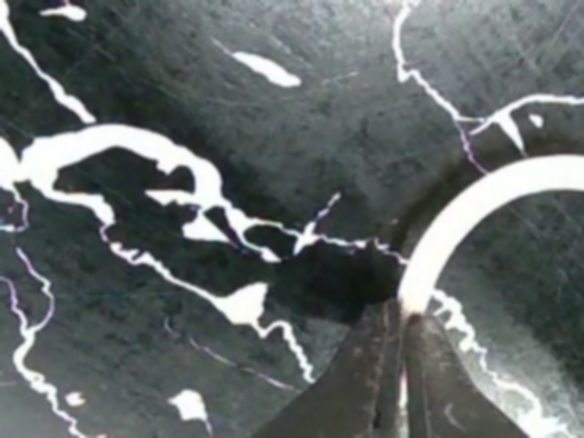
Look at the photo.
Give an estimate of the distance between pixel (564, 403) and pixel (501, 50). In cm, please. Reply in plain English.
Around 7.8 cm, point to point.

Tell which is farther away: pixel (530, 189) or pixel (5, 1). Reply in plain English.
Pixel (530, 189) is more distant.

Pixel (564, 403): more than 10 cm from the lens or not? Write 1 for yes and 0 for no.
1

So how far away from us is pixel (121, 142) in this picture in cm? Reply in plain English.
Maybe 13.0 cm.

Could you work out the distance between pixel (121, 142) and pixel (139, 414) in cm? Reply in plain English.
Straight line: 4.8 cm.

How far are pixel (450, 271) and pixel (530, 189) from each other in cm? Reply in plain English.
2.0 cm

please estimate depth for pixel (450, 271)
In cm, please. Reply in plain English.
The depth is 15.4 cm.

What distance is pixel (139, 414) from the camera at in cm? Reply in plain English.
I'd estimate 15.2 cm.

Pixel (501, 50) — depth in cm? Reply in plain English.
About 13.7 cm from the camera.

